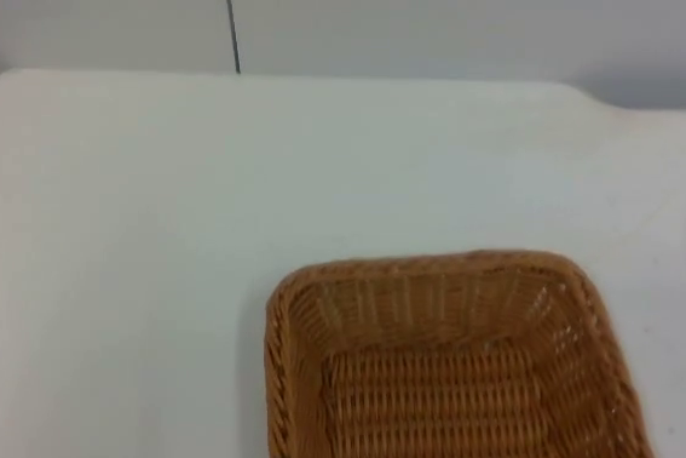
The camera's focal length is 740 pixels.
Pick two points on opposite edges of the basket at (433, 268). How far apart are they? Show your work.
Physical size ≈ 19.8 cm
Edges: (267, 416), (641, 416)
Size in the image = 641 − 267 = 374 px
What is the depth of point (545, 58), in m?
0.617
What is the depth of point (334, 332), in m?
0.473
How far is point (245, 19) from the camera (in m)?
0.587
